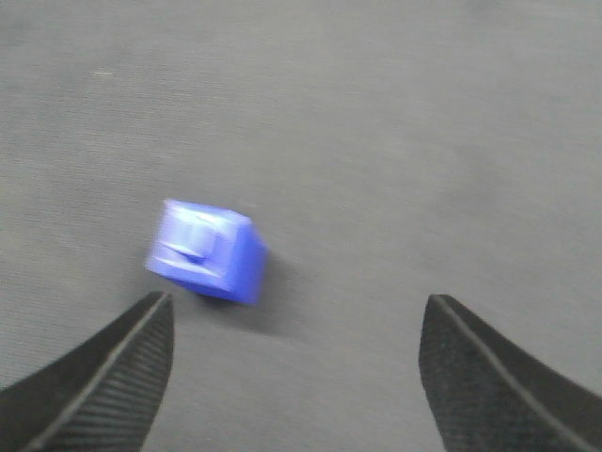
> Report the point-to-point distance between the spot at (x=340, y=17) and the spot at (x=324, y=202). In millimetres, please. Digits only.
179
> the spot at (x=340, y=17) or the spot at (x=298, y=311) nearer to camera
spot at (x=298, y=311)
> What's the range from the camera to the spot at (x=262, y=148)? In millimetres, please. Digits only.
378
> what depth is the spot at (x=396, y=226) at
In millimetres, please. Digits only.
346
> I'd like the distance from the camera to the spot at (x=324, y=202). In millimetres, please. Digits only.
357
> Find the depth of the spot at (x=591, y=124). In millimetres, please. Digits only.
361
